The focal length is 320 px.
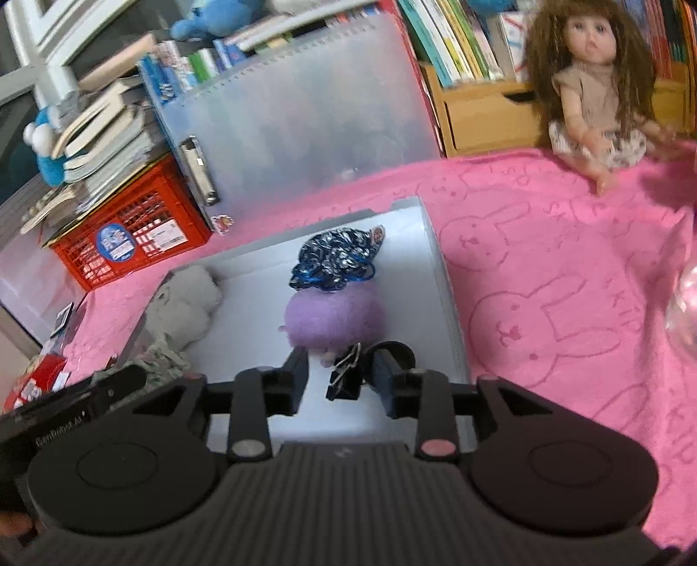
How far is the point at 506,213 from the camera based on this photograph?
27.8cm

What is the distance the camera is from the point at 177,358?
0.235 m

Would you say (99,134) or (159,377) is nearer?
(159,377)

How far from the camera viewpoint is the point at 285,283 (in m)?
0.302

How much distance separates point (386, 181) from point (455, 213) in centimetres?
11.2

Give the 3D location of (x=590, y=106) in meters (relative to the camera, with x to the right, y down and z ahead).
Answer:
(0.274, -0.192, 0.247)

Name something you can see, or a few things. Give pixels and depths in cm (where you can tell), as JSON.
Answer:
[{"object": "black binder clip", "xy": [346, 379]}, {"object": "pouch", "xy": [338, 257], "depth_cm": 24.7}, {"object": "purple plush", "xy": [333, 320], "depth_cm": 20.8}]

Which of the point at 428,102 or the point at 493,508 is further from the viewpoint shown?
the point at 428,102

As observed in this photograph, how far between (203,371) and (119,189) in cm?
33.3

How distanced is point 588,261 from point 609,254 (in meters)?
0.024

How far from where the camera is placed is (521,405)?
7.2 cm

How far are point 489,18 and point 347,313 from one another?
0.426 metres

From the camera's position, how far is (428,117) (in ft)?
1.163

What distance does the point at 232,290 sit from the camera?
32.4 centimetres

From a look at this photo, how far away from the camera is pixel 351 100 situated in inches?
13.87

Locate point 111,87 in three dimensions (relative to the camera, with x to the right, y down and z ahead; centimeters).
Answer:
(-32.1, -26.2, 29.8)

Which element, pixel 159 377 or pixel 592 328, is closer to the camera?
pixel 592 328

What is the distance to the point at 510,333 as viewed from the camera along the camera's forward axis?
0.629 ft
